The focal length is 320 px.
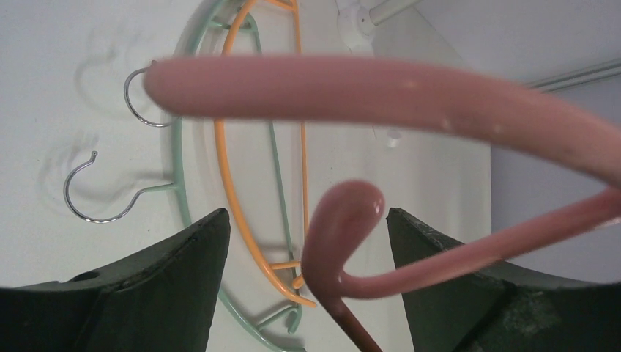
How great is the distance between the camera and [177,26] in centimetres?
30.1

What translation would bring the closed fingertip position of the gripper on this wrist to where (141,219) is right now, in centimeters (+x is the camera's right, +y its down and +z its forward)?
(-14.3, 1.9, 11.5)

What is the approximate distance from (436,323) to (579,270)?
2.684ft

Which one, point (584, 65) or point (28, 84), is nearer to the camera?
point (28, 84)

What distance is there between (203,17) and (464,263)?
33.8 centimetres

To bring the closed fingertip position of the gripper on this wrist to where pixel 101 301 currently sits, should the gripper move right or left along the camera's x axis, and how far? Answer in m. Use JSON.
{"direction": "left", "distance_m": 0.038}

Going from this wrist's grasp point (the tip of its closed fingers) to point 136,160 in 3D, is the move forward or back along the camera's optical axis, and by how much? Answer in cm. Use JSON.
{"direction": "forward", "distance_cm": 11.7}

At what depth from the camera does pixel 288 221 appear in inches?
14.43

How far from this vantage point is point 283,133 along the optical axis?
14.66 inches

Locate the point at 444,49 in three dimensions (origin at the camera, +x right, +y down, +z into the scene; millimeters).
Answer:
(291, -280, 689)

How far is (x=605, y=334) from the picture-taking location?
1.72 inches

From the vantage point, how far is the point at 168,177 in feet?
0.927

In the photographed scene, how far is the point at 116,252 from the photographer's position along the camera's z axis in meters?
0.251

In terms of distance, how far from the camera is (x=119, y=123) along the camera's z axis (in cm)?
26.0

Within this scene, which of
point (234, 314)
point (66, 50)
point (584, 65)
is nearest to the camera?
point (66, 50)

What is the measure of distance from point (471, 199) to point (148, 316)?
752mm

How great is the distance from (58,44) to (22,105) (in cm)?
5.5

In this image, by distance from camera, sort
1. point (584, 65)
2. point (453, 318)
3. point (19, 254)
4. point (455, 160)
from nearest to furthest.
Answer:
point (453, 318) → point (19, 254) → point (455, 160) → point (584, 65)

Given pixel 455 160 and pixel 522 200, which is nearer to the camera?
pixel 455 160

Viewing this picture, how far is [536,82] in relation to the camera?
2.674 feet

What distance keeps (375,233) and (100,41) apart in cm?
39.6

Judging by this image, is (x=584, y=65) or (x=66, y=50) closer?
(x=66, y=50)

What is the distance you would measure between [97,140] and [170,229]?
9.3cm

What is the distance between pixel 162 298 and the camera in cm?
8.2

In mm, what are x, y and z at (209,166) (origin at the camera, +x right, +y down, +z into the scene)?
(-101, -10, 309)

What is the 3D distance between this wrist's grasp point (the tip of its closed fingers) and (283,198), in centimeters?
21.8

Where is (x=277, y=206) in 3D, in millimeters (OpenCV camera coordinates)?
(-40, 34, 357)
